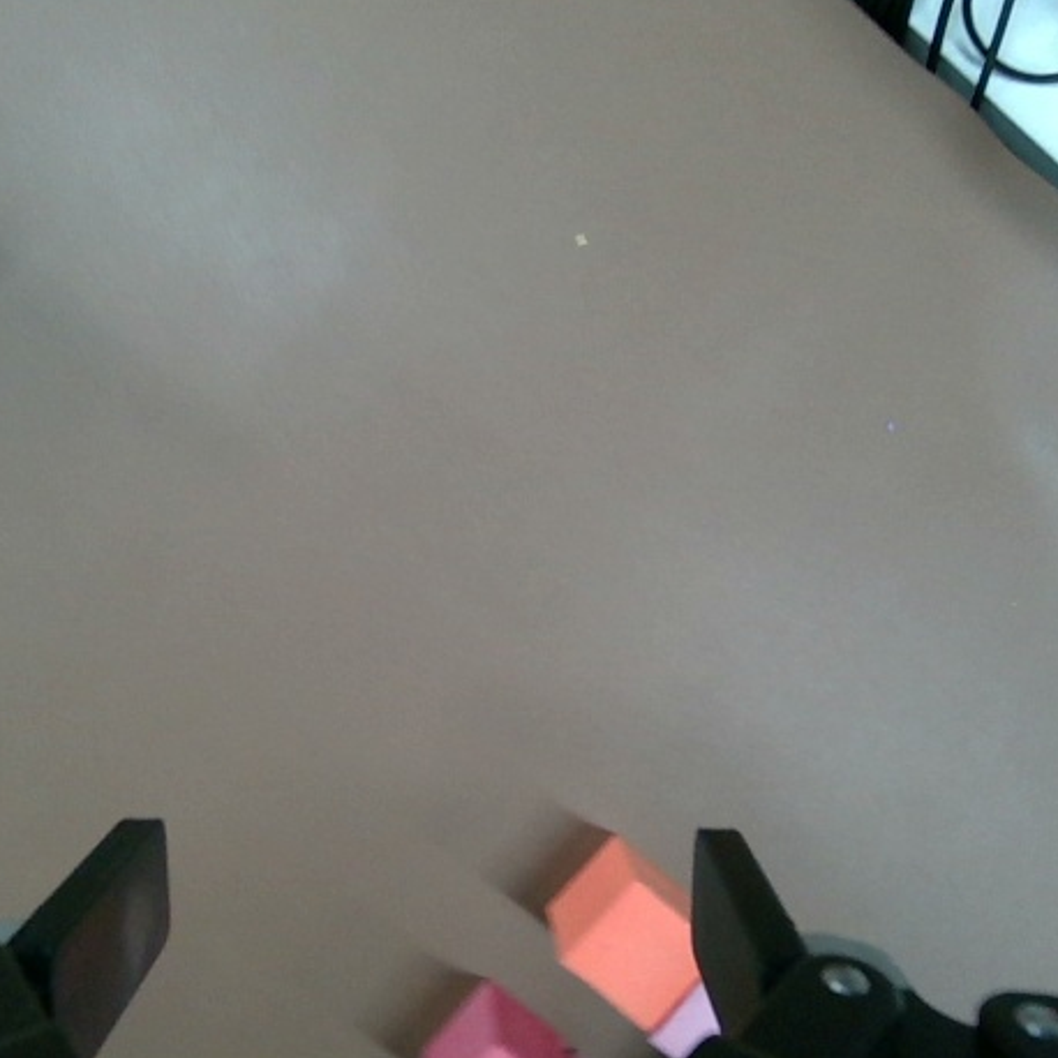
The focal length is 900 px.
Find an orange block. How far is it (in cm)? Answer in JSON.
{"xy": [622, 918], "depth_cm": 45.6}
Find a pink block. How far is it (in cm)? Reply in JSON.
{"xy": [493, 1040], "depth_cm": 46.5}
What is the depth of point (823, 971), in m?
0.107
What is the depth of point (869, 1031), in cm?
9.6
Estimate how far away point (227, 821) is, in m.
0.506
